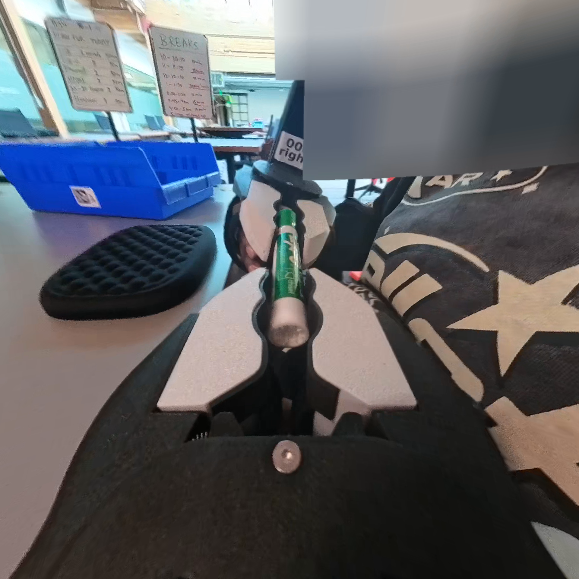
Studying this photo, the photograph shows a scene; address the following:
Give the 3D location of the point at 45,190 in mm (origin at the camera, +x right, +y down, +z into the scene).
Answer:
(-403, -163, 401)

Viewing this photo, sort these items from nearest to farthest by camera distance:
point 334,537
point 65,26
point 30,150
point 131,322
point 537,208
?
point 334,537
point 537,208
point 131,322
point 30,150
point 65,26

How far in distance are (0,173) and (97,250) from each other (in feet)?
10.581

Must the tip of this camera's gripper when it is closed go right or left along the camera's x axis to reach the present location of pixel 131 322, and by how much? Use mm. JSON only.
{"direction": "left", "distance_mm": 122}

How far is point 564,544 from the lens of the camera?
72mm

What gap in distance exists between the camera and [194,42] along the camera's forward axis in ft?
3.694

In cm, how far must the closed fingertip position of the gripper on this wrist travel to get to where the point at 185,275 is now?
11.6

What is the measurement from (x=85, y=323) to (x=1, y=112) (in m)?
4.435

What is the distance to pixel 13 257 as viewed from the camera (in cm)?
28.1

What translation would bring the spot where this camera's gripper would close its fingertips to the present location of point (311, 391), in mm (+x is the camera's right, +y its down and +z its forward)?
(7, 41, -68)

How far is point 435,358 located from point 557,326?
0.051 metres

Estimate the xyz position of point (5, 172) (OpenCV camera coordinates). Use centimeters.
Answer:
(-45.7, -18.9, 39.1)

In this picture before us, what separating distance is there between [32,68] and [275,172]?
5118 mm

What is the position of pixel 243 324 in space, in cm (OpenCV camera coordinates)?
(-1.7, 1.3, 8.8)

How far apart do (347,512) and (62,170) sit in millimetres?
533

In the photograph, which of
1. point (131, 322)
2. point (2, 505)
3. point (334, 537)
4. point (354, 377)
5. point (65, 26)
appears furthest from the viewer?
point (65, 26)

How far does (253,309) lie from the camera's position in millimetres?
95

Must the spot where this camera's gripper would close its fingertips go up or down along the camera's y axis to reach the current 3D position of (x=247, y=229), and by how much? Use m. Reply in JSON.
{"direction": "up", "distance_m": 0.031}

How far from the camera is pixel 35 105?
3.545 metres

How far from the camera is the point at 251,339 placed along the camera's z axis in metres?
0.082

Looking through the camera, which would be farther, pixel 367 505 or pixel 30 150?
pixel 30 150

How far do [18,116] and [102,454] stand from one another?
470.5 centimetres

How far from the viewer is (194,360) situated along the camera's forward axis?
75mm

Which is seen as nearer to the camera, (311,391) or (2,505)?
(311,391)

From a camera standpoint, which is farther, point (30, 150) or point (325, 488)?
point (30, 150)

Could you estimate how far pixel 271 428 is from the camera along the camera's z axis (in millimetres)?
124

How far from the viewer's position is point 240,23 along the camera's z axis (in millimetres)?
4655
